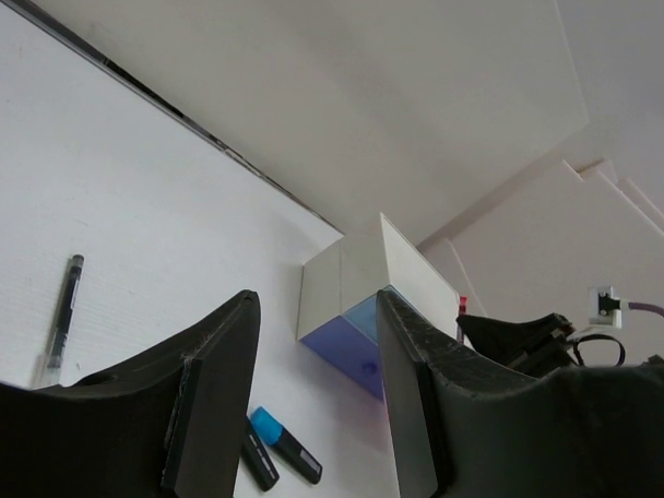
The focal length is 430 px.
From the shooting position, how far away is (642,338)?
0.741 m

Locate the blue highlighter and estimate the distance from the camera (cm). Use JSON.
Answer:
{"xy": [284, 442], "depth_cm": 44.4}

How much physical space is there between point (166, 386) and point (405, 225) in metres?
0.992

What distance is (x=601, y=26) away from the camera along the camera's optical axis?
2.425 feet

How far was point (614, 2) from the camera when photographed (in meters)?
0.712

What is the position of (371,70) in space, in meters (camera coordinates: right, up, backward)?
(0.066, 0.297, -0.710)

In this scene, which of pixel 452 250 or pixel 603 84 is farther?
pixel 452 250

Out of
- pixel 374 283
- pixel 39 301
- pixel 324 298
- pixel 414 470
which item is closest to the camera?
pixel 414 470

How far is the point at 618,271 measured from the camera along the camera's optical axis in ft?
2.623

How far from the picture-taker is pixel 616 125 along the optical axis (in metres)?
0.926

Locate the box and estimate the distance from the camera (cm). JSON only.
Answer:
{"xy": [347, 280], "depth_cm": 59.1}

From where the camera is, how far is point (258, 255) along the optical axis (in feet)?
2.058

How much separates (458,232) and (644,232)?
38.7 cm

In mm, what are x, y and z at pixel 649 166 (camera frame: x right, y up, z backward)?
(788, 205, -1048)

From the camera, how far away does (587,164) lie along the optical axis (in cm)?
100.5

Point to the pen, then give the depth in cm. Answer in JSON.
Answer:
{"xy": [63, 317], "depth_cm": 34.0}

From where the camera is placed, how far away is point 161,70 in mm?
638

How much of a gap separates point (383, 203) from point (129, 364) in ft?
2.956

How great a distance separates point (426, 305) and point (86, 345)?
407 millimetres

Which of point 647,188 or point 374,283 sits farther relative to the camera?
point 647,188
